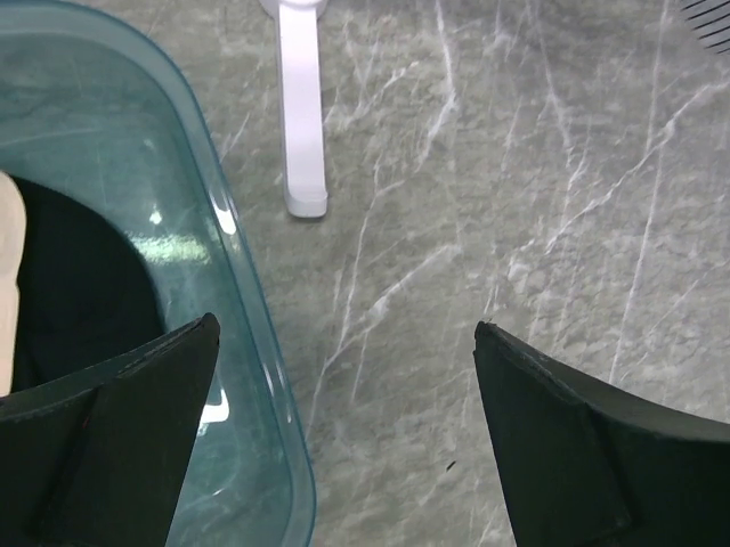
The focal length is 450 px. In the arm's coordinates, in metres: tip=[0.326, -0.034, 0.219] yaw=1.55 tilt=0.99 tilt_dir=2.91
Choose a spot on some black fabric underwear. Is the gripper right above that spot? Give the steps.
Black fabric underwear: at (80, 286)
Where the gripper would land: (275, 317)
Gap right in the image ≈ -0.129 m
Gap up in the image ≈ 0.020 m
Image right, in the arm's axes = (cos(yaw), sin(yaw)) = (cos(1.55), sin(1.55)) = (0.021, 1.000)
Image up, in the arm's axes = (-sin(yaw), cos(yaw)) = (-1.000, 0.021)
Move = gap right × image right + gap up × image up = -0.129 × (0.021, 1.000) + 0.020 × (-1.000, 0.021) = (-0.023, -0.129) m
Target = tip + move = (0.326, -0.034) + (-0.023, -0.129) = (0.303, -0.163) m
Distance to move = √((-0.023)² + (-0.129)²) = 0.131 m
Lined up (within 0.02 m)? 0.131 ≥ 0.02, so no
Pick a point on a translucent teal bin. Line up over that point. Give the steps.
Translucent teal bin: at (253, 301)
Where the gripper would land: (275, 317)
Gap right in the image ≈ -0.023 m
Gap up in the image ≈ 0.011 m
Image right, in the arm's axes = (cos(yaw), sin(yaw)) = (cos(1.55), sin(1.55)) = (0.021, 1.000)
Image up, in the arm's axes = (-sin(yaw), cos(yaw)) = (-1.000, 0.021)
Move = gap right × image right + gap up × image up = -0.023 × (0.021, 1.000) + 0.011 × (-1.000, 0.021) = (-0.011, -0.023) m
Target = tip + move = (0.326, -0.034) + (-0.011, -0.023) = (0.315, -0.057) m
Distance to move = √((-0.011)² + (-0.023)²) = 0.025 m
Lined up to begin with (within 0.02 m)? 0.025 ≥ 0.02, so no
